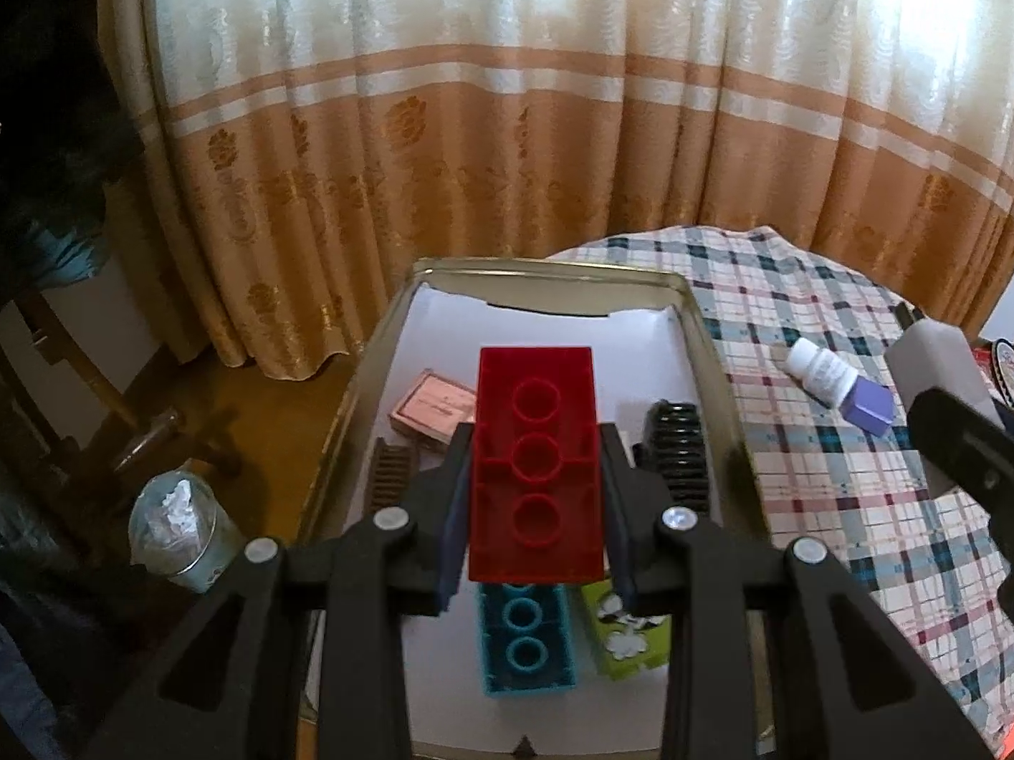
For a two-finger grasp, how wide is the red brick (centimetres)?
3.2
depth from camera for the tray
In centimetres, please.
31.2
